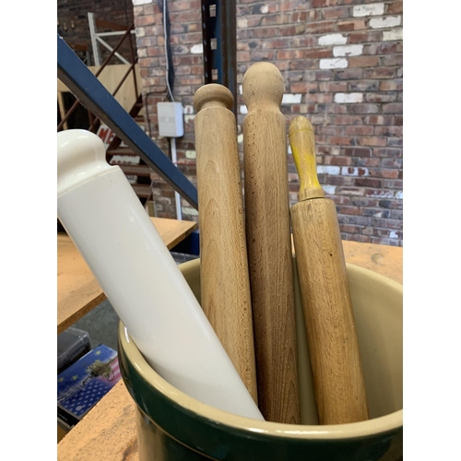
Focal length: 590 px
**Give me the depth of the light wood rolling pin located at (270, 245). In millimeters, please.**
Maybe 602 mm.

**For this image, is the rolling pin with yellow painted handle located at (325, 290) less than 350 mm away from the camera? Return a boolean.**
False

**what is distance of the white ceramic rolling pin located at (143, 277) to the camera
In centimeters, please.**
Maybe 48.8 cm.

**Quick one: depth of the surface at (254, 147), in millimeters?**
Roughly 610 mm from the viewpoint.

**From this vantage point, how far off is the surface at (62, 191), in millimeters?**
462 mm.

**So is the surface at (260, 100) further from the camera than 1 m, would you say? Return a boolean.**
False

